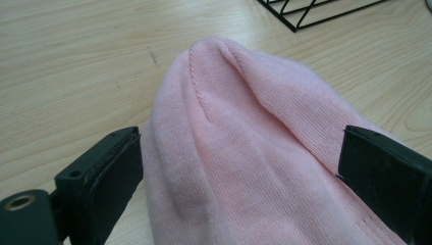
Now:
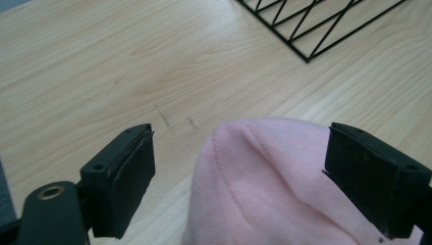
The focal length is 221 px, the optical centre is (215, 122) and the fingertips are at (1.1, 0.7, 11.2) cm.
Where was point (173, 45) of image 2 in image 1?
[175, 7]
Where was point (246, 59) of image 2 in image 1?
[238, 24]
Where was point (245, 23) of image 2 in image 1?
[242, 0]
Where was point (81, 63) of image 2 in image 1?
[88, 11]
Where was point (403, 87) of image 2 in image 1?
[383, 59]
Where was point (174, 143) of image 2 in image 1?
[157, 75]
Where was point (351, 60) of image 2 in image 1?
[335, 35]
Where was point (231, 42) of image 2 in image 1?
[228, 11]
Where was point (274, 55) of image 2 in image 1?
[265, 24]
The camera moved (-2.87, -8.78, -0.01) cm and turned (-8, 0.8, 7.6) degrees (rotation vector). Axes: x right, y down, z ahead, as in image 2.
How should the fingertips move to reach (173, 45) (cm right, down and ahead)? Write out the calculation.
Match in image 1: (175, 7)
Lens distortion: small
With the camera's turn undone = (175, 7) rotated by (8, -0.8, -7.6) degrees = (150, -29)
Parallax in y = -29 − 45 = -74 px
Pixels from centre = -29 − 122 = -151 px
Depth = (focal length × move down − pixels from centre × move ahead) / parallax = (221 × (-8.78) − (-151) × (-0.01)) / (-74) = (-1940.38 − 1.51) / (-74) = -1941.89 / (-74) = 26.2 cm
Right of the camera = (x − centre x) × depth / focal length = (173 − 215) × 26.2 / 221 = -5.0 cm
Down from the camera = (y − centre y) × depth / focal length = (45 − 122) × 26.2 / 221 = -9.1 cm
Offset = (right, down, depth) − fingertips = (-5.0, -9.1, 26.2) − (1.1, 0.7, 11.2) = (-6.1, -9.8, 15.0) cm
Between the fingers? no
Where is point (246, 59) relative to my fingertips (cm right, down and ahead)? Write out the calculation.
Match in image 1: (238, 24)
Lens distortion: small
With the camera's turn undone = (238, 24) rotated by (8, -0.8, -7.6) degrees = (220, -18)
Parallax in y = -18 − 59 = -77 px
Pixels from centre = -18 − 122 = -140 px
Depth = (focal length × move down − pixels from centre × move ahead) / parallax = (221 × (-8.78) − (-140) × (-0.01)) / (-77) = (-1940.38 − 1.4) / (-77) = -1941.78 / (-77) = 25.2 cm
Right of the camera = (x − centre x) × depth / focal length = (246 − 215) × 25.2 / 221 = 3.5 cm
Down from the camera = (y − centre y) × depth / focal length = (59 − 122) × 25.2 / 221 = -7.2 cm
Offset = (right, down, depth) − fingertips = (3.5, -7.2, 25.2) − (1.1, 0.7, 11.2) = (2.4, -7.9, 14.0) cm
Between the fingers? no
